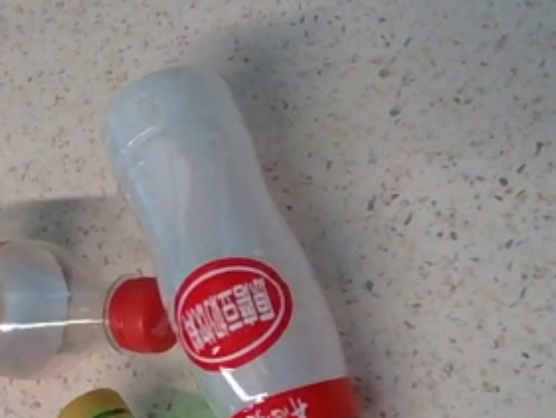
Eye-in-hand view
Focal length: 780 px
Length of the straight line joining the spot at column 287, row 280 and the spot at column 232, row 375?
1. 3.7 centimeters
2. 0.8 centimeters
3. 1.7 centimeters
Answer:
1.
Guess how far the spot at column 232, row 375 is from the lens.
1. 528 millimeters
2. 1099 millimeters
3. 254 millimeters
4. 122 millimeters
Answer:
3.
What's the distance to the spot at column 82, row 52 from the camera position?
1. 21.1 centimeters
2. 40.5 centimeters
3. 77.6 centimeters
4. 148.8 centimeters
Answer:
2.
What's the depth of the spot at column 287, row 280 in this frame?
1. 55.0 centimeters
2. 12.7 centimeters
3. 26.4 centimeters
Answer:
3.
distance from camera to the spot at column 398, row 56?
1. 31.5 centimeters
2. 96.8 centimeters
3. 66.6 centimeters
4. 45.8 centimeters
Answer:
1.
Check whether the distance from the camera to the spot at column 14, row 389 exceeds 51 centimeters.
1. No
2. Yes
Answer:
1.
